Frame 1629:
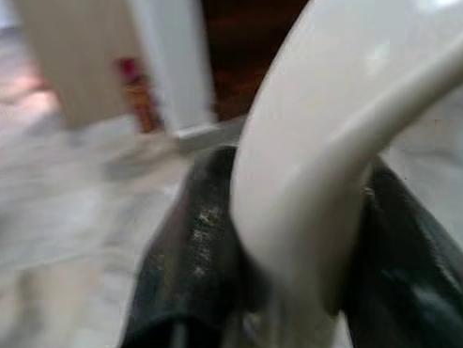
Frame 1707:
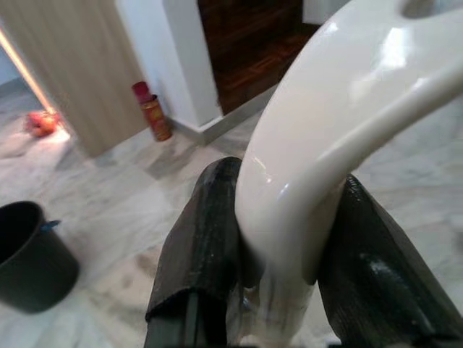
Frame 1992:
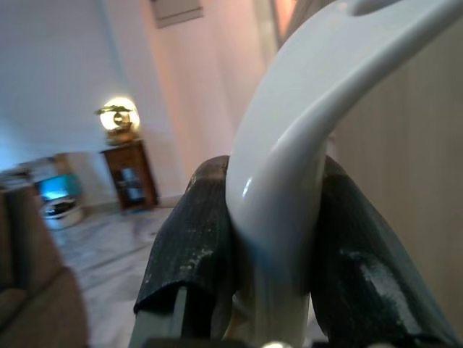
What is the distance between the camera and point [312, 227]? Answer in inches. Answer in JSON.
{"answer_in": 2.4}
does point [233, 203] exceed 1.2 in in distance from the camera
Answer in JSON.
{"answer": true}
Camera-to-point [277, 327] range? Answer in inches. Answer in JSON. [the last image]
{"answer_in": 2.9}
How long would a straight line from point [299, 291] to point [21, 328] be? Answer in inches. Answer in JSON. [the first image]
{"answer_in": 41.8}
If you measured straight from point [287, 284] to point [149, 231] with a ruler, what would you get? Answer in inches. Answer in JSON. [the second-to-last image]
{"answer_in": 42.4}
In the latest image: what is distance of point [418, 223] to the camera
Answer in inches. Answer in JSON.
{"answer_in": 35.1}
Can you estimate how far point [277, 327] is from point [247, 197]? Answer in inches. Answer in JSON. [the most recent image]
{"answer_in": 1.6}
